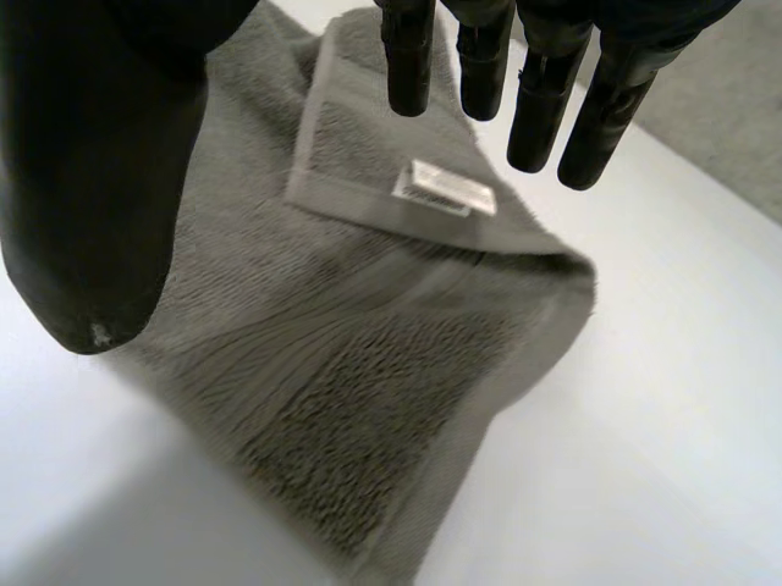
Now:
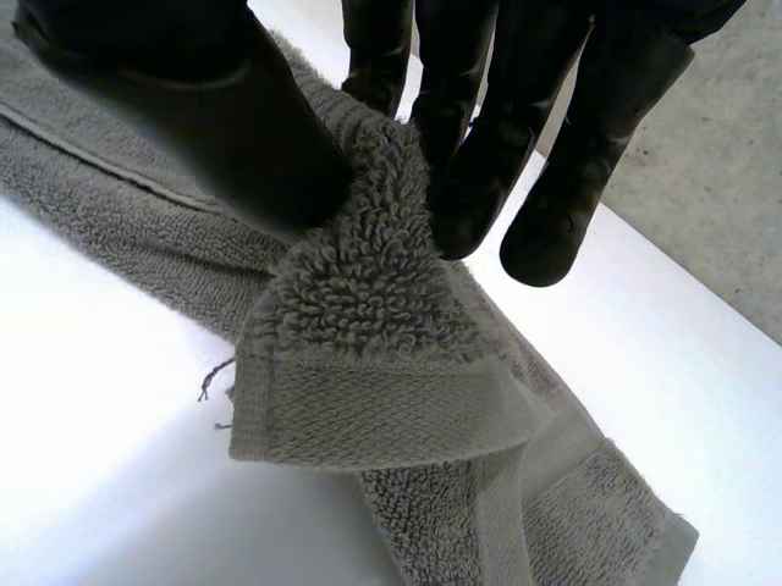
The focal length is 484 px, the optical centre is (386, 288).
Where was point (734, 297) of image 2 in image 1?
[709, 164]
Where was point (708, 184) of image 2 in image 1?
[684, 58]
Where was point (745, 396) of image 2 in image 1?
[722, 238]
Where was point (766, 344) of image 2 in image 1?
[737, 203]
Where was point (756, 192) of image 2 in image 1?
[728, 60]
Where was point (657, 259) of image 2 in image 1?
[640, 135]
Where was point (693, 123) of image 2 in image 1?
out of view
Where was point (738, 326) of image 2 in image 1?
[713, 188]
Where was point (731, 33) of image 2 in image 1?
out of view
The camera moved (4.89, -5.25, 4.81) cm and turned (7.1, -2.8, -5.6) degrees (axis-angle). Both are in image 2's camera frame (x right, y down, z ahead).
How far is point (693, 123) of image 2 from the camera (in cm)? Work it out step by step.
In image 1: out of view, so can't triangulate
Depth by eye ≈ 53.8 cm
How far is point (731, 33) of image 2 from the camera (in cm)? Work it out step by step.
In image 1: out of view, so can't triangulate
Depth by eye ≈ 49.5 cm
